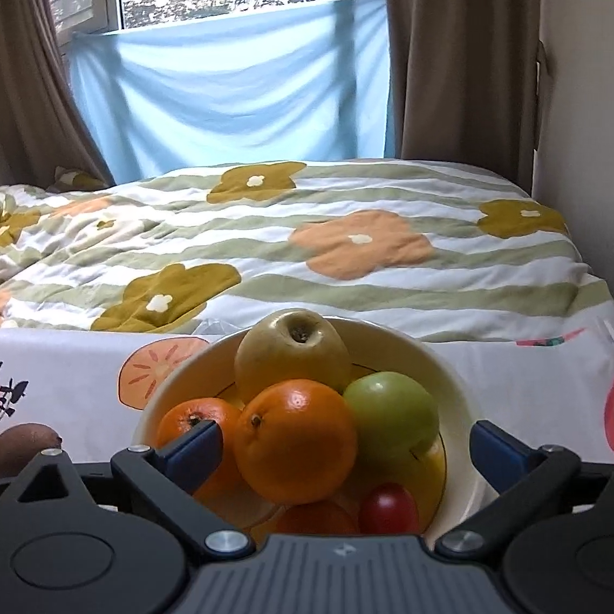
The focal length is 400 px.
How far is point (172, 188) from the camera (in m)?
1.118
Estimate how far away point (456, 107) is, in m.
1.161
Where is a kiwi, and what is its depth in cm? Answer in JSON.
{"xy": [18, 444], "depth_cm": 19.8}
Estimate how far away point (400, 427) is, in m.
0.197
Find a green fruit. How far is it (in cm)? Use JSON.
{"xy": [396, 415], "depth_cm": 19.9}
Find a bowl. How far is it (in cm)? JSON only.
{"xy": [375, 347], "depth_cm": 27.4}
